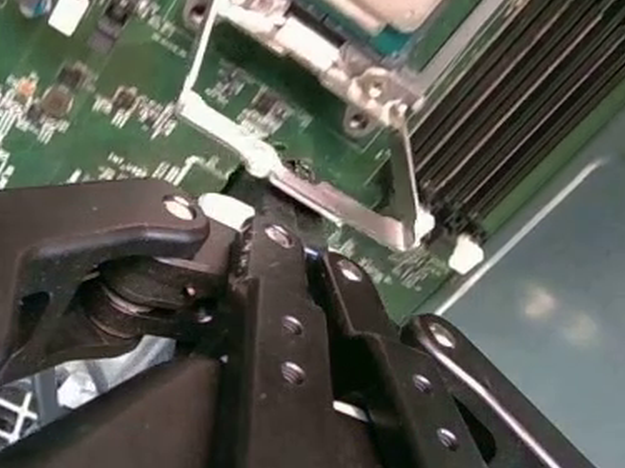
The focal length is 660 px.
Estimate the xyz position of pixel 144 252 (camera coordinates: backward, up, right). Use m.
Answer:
(-0.101, -0.003, -0.026)

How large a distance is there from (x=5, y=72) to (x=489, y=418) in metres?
0.154

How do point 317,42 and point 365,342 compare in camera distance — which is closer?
point 365,342

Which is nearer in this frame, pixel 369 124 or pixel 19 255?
pixel 19 255

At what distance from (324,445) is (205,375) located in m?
0.018

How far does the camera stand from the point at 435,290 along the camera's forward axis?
238mm

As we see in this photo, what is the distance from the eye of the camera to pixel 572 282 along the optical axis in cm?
19.5

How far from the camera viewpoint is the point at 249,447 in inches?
2.63

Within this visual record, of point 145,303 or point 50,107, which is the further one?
point 50,107

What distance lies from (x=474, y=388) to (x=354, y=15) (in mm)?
107

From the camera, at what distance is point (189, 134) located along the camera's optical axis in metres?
0.195

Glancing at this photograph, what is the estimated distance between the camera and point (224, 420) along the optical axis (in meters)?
0.074

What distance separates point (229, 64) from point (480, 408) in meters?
0.119

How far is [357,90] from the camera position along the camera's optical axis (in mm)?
189

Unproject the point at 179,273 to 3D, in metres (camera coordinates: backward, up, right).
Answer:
(-0.107, -0.007, -0.022)

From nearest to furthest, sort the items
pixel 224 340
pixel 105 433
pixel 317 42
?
pixel 105 433, pixel 224 340, pixel 317 42

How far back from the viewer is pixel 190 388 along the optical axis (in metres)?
0.080

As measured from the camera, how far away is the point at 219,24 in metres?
0.180

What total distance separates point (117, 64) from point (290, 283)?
10.5 cm

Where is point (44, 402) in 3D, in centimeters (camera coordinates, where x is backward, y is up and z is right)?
(-17.2, -4.6, -7.3)

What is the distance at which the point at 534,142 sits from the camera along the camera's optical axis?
0.209 meters

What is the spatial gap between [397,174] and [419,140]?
0.042ft

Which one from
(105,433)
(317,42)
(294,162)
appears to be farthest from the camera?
(317,42)
